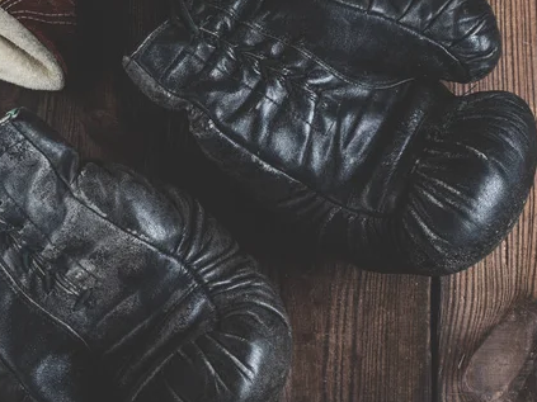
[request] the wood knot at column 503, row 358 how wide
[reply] 3.8 cm
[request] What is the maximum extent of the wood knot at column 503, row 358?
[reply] 6.8 cm
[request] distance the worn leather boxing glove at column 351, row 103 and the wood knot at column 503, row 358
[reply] 20.1 cm
